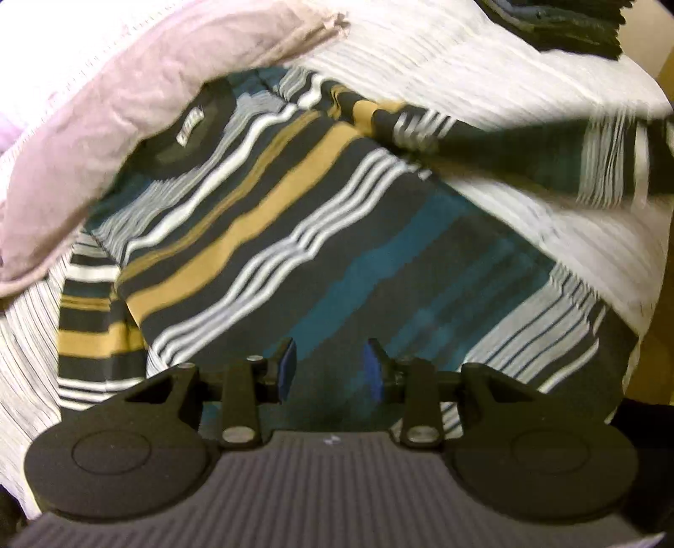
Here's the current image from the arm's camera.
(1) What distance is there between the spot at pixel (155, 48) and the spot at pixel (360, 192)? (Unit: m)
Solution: 0.472
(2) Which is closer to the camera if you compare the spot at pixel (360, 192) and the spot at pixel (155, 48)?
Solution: spot at pixel (360, 192)
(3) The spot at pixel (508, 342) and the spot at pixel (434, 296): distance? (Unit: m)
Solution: 0.082
